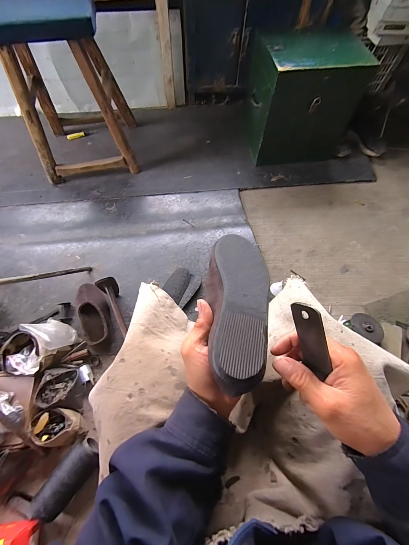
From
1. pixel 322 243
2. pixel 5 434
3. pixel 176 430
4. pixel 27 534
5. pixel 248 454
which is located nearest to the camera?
pixel 176 430

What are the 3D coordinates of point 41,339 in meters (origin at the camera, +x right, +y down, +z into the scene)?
(-0.433, 0.178, 0.649)

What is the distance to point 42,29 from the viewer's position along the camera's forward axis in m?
0.64

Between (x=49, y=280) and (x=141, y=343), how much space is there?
0.61 metres

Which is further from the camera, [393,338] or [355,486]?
[393,338]

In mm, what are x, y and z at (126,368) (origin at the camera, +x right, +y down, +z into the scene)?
(-109, 134, 342)

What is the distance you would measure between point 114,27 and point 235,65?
48.0 centimetres

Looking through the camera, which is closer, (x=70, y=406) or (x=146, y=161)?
(x=70, y=406)

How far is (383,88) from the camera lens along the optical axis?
110.9cm

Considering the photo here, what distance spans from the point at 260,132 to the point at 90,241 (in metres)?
0.76

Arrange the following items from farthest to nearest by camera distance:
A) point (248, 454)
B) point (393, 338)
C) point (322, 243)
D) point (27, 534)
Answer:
1. point (322, 243)
2. point (393, 338)
3. point (27, 534)
4. point (248, 454)

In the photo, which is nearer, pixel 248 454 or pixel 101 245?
pixel 248 454

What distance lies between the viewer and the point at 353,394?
22.1cm

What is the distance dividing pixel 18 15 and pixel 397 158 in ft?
4.43

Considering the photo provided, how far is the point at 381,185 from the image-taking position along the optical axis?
3.276 ft

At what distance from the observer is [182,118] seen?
1.14 meters

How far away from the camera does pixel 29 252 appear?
0.85 meters

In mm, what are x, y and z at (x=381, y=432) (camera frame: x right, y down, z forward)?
(153, 138, 212)

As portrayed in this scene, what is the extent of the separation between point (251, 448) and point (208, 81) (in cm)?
133.2

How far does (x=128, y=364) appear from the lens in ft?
1.13

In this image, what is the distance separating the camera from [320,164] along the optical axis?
3.429 ft

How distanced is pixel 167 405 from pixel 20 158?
119.2 centimetres

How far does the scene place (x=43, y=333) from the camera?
2.164 feet
